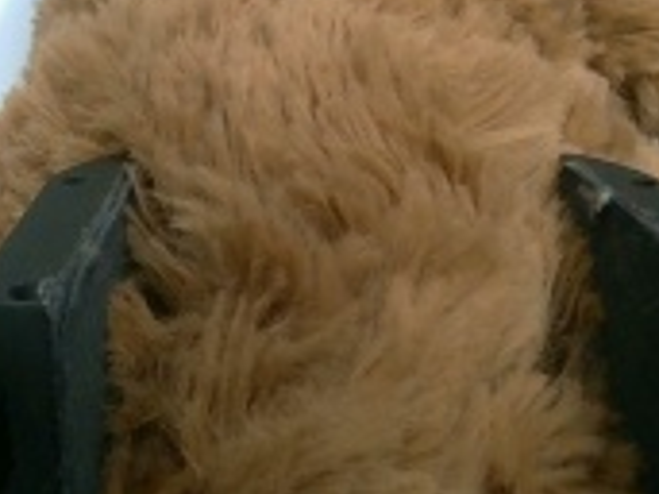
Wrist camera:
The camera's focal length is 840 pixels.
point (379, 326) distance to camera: 0.09 m
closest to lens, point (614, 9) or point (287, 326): Point (287, 326)
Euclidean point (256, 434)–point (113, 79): 0.05 m
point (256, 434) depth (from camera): 0.09 m
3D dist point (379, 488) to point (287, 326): 0.02 m
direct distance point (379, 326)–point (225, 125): 0.03 m
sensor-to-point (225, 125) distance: 0.09 m
